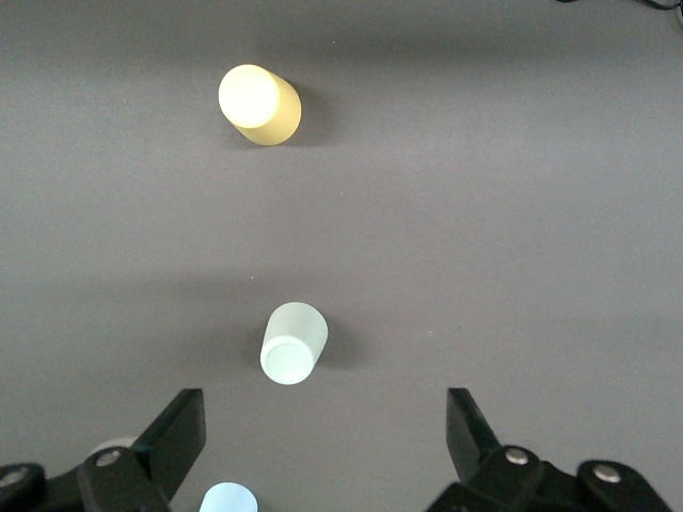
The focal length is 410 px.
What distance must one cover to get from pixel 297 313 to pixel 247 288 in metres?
0.07

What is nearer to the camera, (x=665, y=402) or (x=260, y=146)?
(x=260, y=146)

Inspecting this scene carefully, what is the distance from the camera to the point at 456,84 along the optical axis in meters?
0.45

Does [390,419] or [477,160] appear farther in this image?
[390,419]

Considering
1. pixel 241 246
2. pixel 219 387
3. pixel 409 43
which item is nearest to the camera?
pixel 409 43

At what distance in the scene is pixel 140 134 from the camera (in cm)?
47.0

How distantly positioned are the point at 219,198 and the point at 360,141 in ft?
0.58

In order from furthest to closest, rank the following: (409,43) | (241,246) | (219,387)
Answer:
(219,387) → (241,246) → (409,43)

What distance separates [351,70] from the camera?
450mm

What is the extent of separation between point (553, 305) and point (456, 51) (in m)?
0.32

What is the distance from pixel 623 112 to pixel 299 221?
38.1 centimetres

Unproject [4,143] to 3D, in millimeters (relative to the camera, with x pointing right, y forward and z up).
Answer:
(-394, 475, 133)

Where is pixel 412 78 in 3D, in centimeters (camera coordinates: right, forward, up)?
(7.4, 45.0, 19.6)

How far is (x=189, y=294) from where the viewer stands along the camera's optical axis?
507 mm

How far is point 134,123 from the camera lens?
18.39 inches

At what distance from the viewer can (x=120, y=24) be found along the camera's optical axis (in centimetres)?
44.7

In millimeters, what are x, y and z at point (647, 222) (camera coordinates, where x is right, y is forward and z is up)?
(351, 474, 41)

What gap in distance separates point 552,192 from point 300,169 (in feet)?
0.95

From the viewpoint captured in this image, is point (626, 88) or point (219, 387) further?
point (219, 387)

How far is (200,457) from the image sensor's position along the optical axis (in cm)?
55.3

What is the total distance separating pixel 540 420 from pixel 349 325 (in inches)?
10.94

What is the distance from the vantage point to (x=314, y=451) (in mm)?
547

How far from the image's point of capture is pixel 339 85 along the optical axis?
1.488ft
